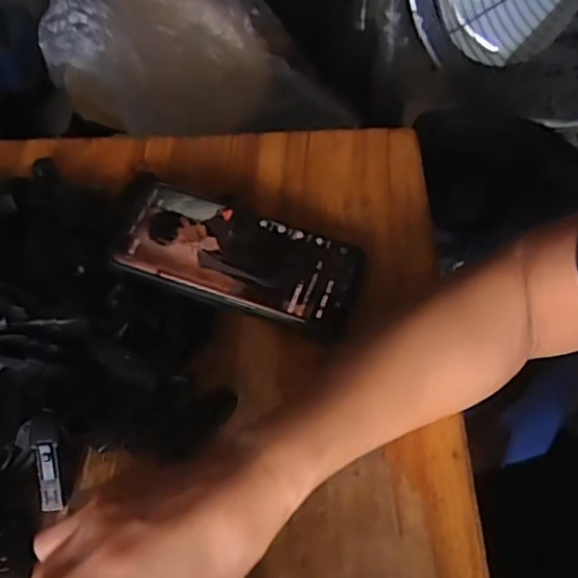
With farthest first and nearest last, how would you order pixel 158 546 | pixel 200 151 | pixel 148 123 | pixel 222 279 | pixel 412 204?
pixel 148 123, pixel 200 151, pixel 412 204, pixel 222 279, pixel 158 546

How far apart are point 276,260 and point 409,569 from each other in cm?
21.8

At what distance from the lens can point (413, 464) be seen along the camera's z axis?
1.061ft

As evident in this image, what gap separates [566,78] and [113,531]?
3.133 feet

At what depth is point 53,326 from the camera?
0.354 meters

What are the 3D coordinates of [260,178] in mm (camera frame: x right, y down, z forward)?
(-22, -83, 489)

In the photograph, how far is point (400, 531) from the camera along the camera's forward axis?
295 millimetres

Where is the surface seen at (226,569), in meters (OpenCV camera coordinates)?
(-0.028, 0.122, 0.241)

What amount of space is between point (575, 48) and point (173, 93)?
0.601m

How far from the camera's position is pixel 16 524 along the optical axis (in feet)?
1.005

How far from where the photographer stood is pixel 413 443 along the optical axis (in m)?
0.331

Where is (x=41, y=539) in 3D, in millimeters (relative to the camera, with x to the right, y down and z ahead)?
(-117, 118, 267)

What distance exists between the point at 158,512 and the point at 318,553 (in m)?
0.097

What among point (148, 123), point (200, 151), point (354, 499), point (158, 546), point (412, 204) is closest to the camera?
point (158, 546)

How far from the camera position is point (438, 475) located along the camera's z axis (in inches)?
12.53

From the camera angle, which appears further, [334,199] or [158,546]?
[334,199]

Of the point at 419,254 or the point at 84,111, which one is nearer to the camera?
the point at 419,254

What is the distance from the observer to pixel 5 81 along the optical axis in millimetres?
1180

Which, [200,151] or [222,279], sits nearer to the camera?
[222,279]

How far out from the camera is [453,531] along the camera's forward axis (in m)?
0.293

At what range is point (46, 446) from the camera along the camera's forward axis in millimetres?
321

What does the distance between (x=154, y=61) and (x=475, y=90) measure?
1.513ft

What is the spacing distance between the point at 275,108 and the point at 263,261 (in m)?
0.583
